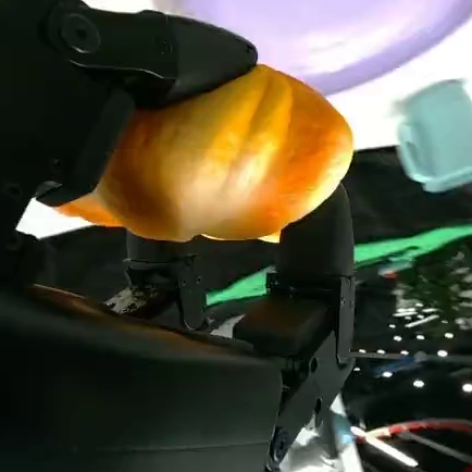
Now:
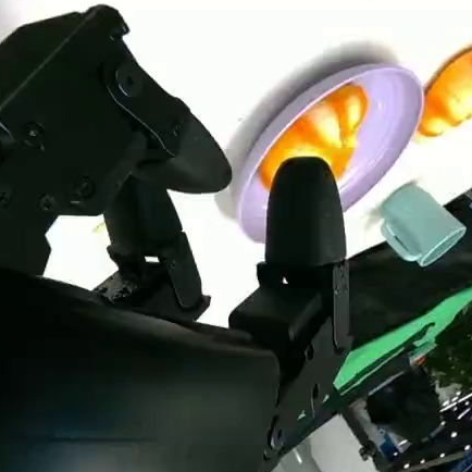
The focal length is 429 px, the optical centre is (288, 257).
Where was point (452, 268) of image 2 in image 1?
[458, 197]
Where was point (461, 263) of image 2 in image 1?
[469, 195]
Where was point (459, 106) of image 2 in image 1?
out of view
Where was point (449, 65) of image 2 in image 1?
out of view
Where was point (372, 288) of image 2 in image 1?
[367, 191]
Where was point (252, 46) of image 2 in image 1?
out of view
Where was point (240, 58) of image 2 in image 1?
out of view
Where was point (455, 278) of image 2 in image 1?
[458, 209]
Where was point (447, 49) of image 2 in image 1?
out of view
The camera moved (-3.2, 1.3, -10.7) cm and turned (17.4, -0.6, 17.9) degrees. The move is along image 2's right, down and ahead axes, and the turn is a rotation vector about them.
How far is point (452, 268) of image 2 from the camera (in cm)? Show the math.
In image 1: (458, 197)
Lens distortion: small
Without the rotation = (458, 197) rotated by (-17.4, 0.6, -17.9) degrees = (454, 276)
Shift in y = 276 − 268 = 8 px, too small to triangulate
Depth ≈ 109.0 cm
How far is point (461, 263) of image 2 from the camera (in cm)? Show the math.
In image 1: (469, 195)
Lens distortion: small
Without the rotation = (469, 195) rotated by (-17.4, 0.6, -17.9) degrees = (464, 271)
Shift in y = 271 − 263 = 8 px, too small to triangulate
Depth ≈ 110.0 cm
